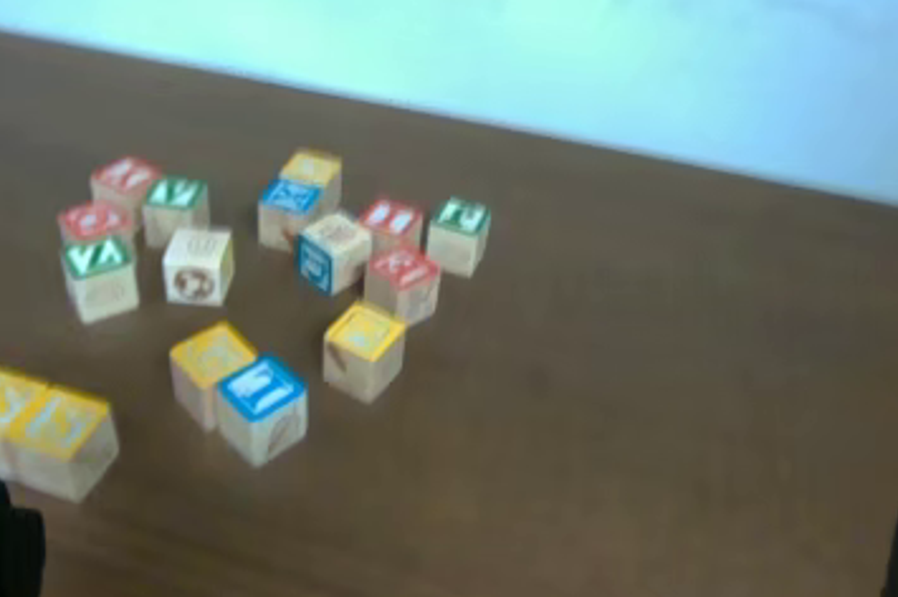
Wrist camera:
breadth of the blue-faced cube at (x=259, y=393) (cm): 4
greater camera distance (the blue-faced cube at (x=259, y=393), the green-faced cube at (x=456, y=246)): green-faced cube
